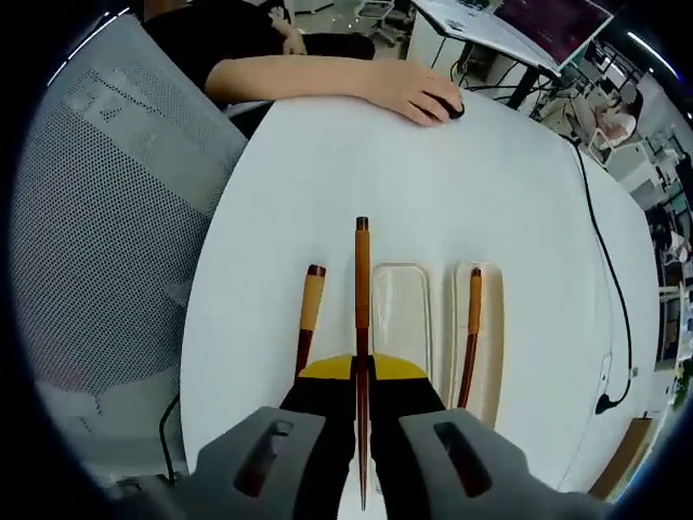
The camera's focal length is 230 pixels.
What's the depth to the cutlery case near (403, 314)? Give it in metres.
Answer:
0.186 metres
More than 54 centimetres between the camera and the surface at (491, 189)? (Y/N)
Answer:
N
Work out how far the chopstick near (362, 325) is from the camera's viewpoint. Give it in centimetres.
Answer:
12.1 centimetres
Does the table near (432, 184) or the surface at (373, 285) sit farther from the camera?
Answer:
the table near (432, 184)
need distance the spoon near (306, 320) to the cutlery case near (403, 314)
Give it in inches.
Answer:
3.2 inches
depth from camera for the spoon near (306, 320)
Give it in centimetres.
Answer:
17.8 centimetres
